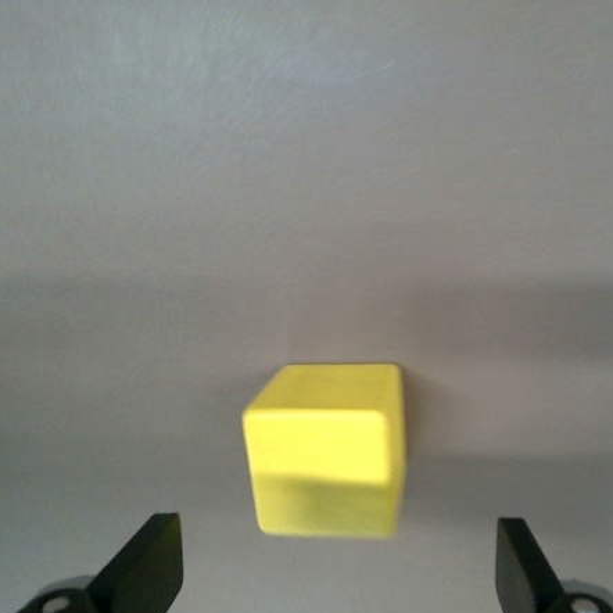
I want to touch the yellow block. How should I move, in my own frame? Round it. Answer in a sentence. The TCP reaches the yellow block after a tool-frame translation of 0 centimeters to the left, 2 centimeters up and 1 centimeter forward.
